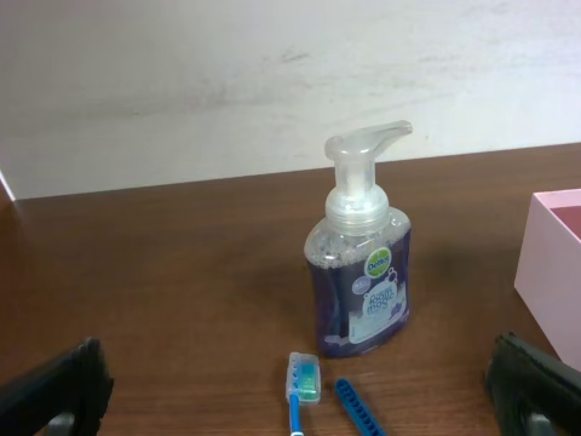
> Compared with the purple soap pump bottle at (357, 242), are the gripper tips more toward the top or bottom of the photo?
The gripper tips are closer to the bottom edge than the purple soap pump bottle at (357, 242).
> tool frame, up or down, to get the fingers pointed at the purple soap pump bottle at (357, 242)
In the gripper's frame, the vertical direction toward the purple soap pump bottle at (357, 242) is down.
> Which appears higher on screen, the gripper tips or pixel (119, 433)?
In the camera image, the gripper tips appear higher than pixel (119, 433).
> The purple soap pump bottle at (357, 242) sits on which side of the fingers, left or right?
Relative to the end effector, the purple soap pump bottle at (357, 242) falls on the right.
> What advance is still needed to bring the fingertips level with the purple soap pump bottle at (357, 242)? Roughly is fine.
To be level with the purple soap pump bottle at (357, 242), the gripper must still advance 6 in.
